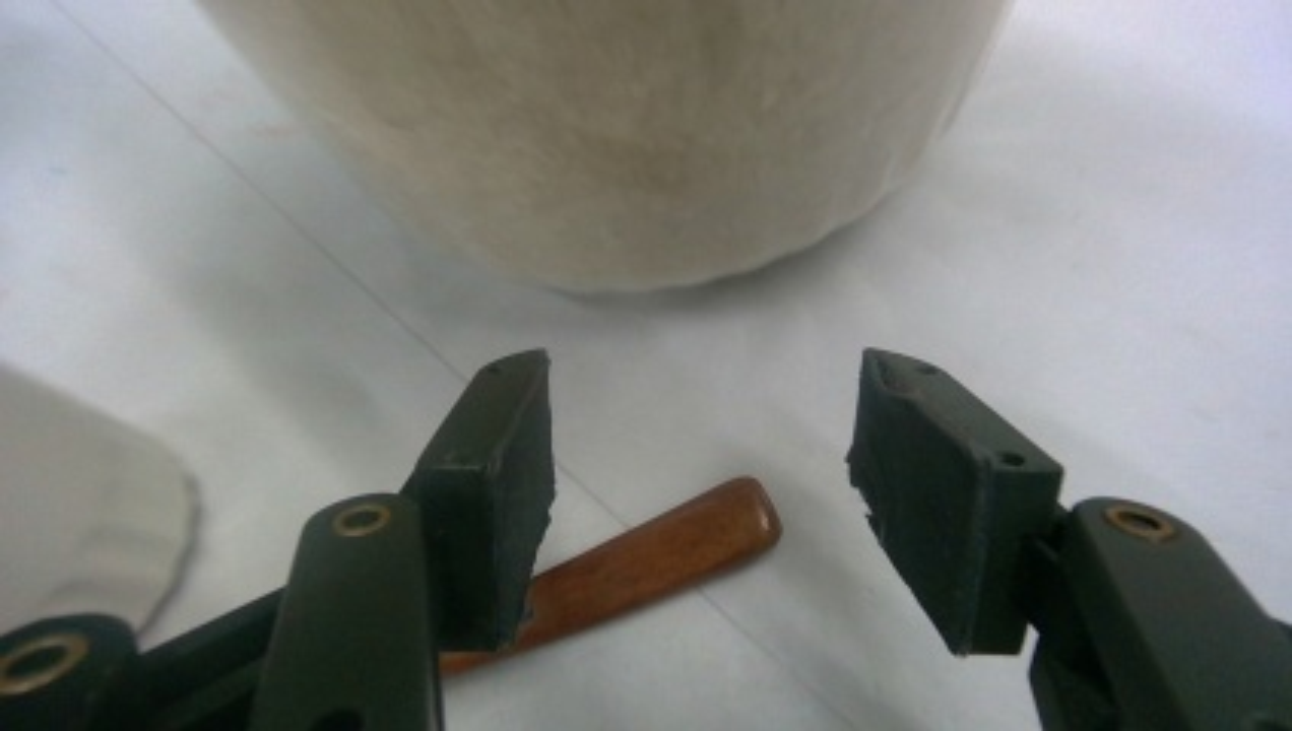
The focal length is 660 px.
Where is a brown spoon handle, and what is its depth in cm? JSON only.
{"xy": [720, 528], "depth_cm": 13.3}
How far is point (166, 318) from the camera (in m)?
0.19
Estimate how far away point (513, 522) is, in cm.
7.9
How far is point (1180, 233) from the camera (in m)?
0.15
